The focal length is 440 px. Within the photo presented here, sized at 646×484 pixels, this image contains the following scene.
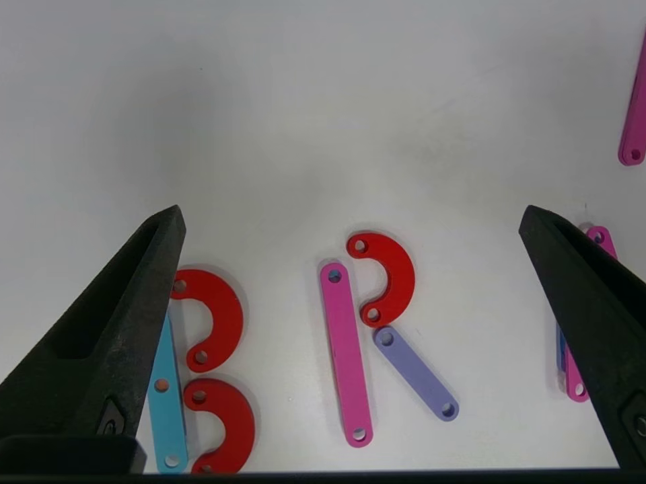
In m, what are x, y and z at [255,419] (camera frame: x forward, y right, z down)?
(0.304, -0.047, 0.124)

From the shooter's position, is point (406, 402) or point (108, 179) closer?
point (108, 179)

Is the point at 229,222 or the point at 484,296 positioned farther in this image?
the point at 484,296

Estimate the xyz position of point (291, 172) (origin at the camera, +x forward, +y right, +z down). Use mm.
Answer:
(314, -22, -50)

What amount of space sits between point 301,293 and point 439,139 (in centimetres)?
15.6

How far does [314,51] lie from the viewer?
0.32 metres

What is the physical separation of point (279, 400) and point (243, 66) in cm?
24.1

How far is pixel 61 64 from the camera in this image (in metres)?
0.30

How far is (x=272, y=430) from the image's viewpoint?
1.002 ft

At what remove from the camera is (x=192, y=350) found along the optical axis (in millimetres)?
292

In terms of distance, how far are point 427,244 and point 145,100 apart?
0.751 feet

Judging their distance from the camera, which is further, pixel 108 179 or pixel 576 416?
pixel 576 416

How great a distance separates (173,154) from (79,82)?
81 millimetres

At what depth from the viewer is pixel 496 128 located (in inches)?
13.32

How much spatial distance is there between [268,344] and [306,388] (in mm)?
41

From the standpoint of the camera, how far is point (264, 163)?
12.27 inches

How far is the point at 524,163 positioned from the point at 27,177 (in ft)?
1.19

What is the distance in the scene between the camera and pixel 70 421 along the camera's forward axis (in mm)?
65

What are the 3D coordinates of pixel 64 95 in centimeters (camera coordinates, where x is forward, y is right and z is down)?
(29.6, -17.9, -10.1)

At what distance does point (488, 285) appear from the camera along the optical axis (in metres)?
0.33

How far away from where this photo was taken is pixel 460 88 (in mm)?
335
